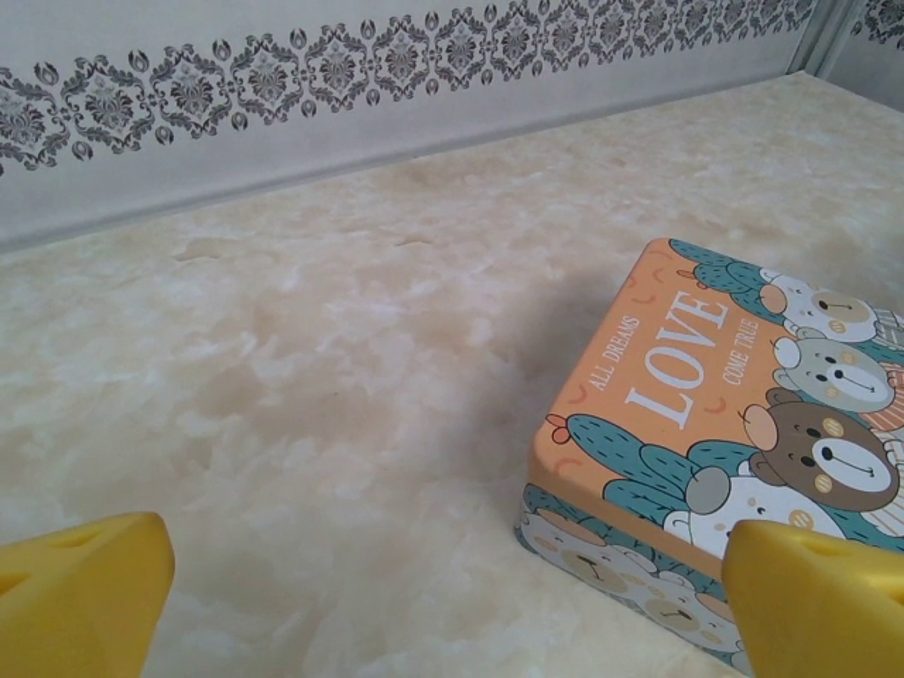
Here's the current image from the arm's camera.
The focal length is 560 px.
<question>How much more must the gripper move forward for its fingers to be level with the tin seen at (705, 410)?
A: 4.8 cm B: 19.5 cm C: 12.2 cm D: 7.6 cm</question>
<answer>C: 12.2 cm</answer>
<question>Sideways move to line up with the tin, please.
A: left by 10.5 cm B: right by 10.5 cm</question>
<answer>B: right by 10.5 cm</answer>
